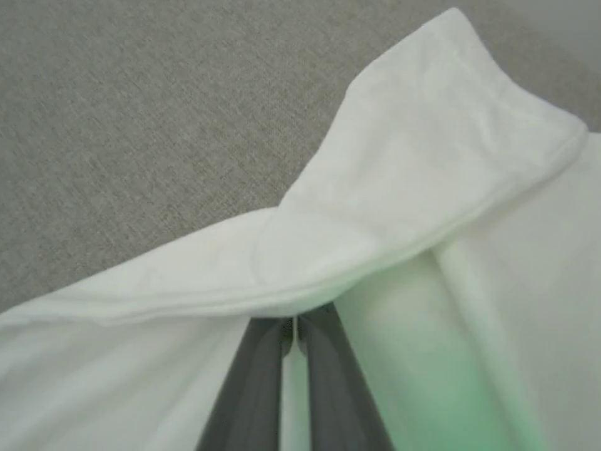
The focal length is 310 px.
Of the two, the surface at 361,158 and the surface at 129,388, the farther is the surface at 361,158.
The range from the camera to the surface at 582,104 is 15.2 centimeters.
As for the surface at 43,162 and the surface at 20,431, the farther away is the surface at 43,162.
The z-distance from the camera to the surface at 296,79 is 13.5 centimeters.
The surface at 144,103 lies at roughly 12.7 centimeters from the camera.
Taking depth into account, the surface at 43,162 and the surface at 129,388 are 9.2 centimeters apart.
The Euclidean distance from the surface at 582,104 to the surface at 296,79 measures 14.5 centimeters.
